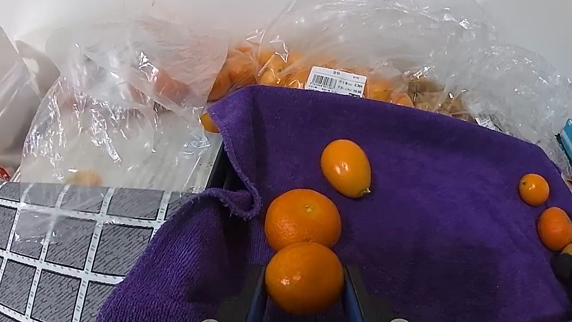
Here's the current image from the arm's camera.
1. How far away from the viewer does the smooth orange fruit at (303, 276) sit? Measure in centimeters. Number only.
10.0
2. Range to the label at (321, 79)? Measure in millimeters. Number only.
262
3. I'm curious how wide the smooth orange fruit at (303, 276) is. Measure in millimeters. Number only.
30
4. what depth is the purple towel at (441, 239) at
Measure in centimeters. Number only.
17.4
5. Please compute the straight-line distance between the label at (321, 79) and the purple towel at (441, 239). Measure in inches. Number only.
7.3
